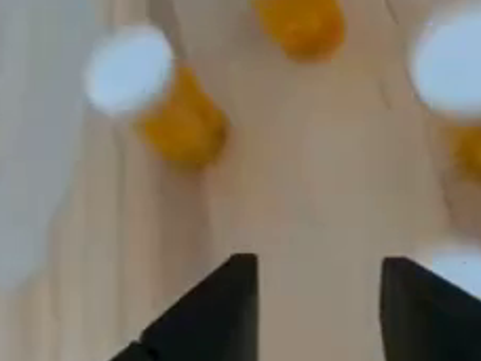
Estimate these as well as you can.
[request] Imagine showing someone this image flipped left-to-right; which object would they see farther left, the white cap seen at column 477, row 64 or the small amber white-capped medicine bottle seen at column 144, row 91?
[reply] The white cap
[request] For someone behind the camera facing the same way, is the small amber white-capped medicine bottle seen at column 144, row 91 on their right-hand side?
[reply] No
